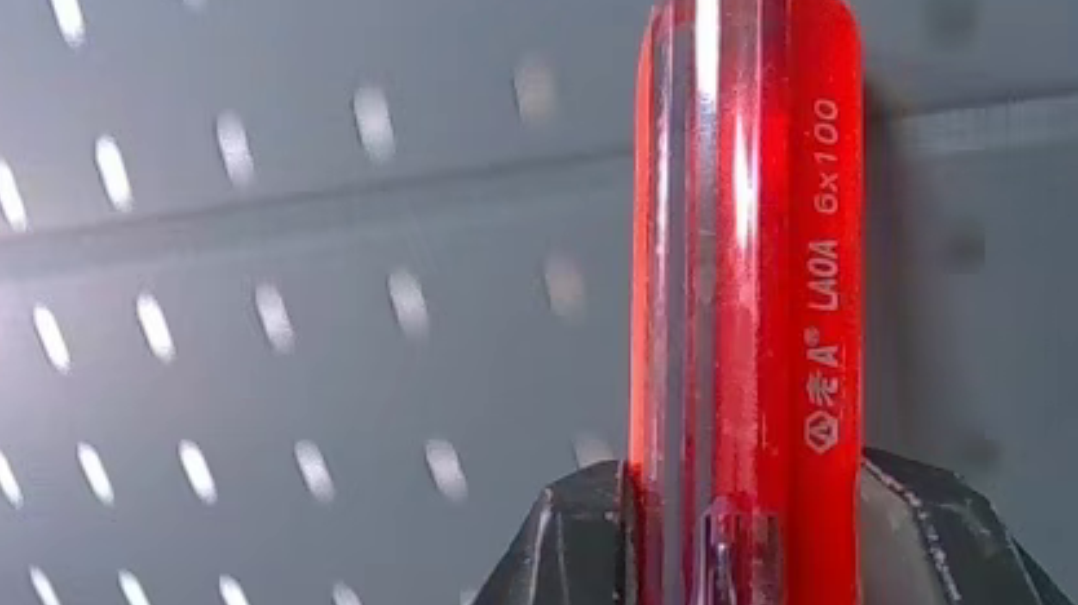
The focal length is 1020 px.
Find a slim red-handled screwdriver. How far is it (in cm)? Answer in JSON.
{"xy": [743, 461], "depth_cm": 9.3}
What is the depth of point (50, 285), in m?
0.162
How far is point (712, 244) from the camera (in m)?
0.095
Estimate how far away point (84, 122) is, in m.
0.149
